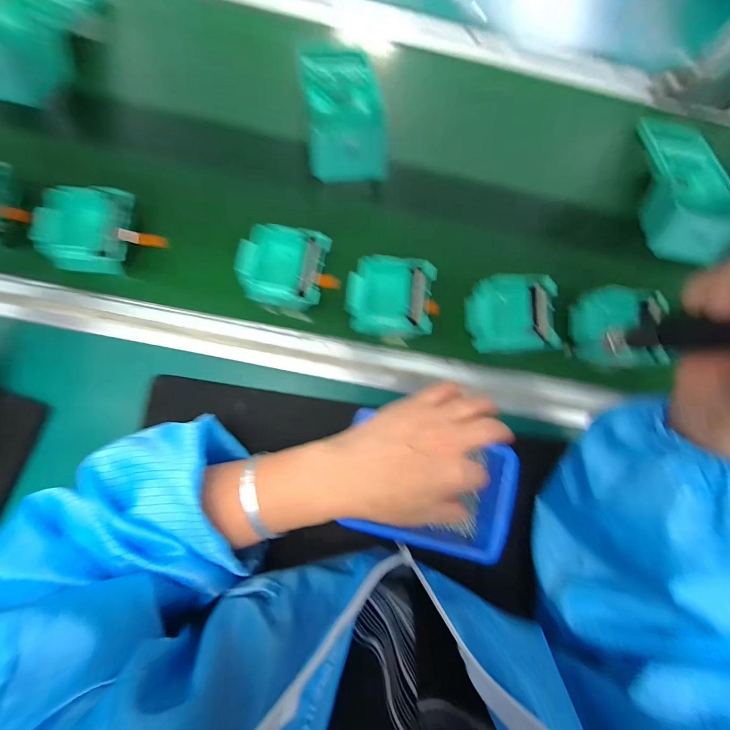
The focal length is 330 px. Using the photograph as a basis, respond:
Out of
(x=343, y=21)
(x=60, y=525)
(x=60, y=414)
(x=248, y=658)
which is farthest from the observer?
(x=343, y=21)

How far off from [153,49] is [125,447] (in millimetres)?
505

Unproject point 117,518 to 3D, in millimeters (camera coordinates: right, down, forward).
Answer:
(-163, 101, 219)

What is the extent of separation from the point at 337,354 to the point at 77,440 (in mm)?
274

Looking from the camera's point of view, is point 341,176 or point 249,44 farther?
point 249,44

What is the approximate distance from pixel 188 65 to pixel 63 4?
0.13m

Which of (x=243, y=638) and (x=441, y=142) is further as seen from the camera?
(x=441, y=142)

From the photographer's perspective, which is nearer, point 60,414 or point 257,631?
point 257,631

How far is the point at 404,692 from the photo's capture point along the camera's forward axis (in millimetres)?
198

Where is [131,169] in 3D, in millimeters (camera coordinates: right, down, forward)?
(-303, -253, 432)

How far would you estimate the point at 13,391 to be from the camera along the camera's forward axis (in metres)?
0.32

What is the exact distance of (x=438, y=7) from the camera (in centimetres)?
46.7

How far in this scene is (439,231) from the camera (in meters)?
0.60

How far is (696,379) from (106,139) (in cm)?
62.2

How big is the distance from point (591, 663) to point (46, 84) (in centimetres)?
73.1

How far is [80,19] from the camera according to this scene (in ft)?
1.24

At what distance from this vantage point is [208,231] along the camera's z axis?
0.53 metres

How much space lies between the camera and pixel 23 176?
1.344ft

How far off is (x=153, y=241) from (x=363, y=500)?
1.115ft

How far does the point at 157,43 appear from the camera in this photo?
42.6 cm

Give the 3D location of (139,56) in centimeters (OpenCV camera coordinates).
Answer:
(-28.3, -38.7, 41.7)

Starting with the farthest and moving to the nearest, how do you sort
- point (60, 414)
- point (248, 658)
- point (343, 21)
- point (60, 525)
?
point (343, 21)
point (60, 414)
point (60, 525)
point (248, 658)

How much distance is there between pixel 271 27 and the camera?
48.5 cm
